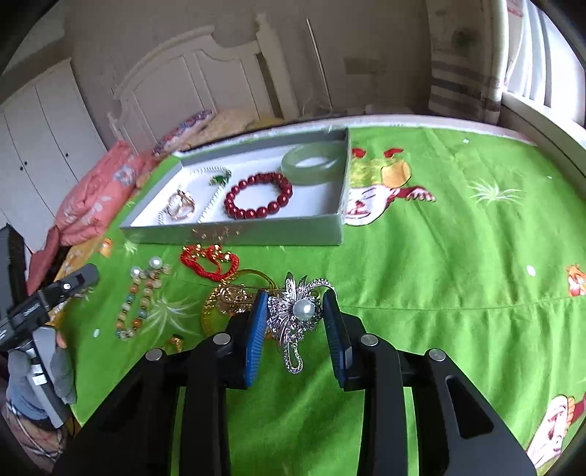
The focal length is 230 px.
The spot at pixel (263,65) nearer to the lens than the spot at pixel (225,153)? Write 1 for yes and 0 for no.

0

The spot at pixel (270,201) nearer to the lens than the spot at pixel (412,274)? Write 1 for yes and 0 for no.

0

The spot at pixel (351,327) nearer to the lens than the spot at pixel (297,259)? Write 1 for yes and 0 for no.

1

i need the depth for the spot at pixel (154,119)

115.3 cm.

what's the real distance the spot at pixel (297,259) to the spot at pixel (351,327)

9.3 cm.

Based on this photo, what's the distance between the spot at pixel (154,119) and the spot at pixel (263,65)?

88.5 cm.

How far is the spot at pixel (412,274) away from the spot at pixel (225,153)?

31.1 cm.

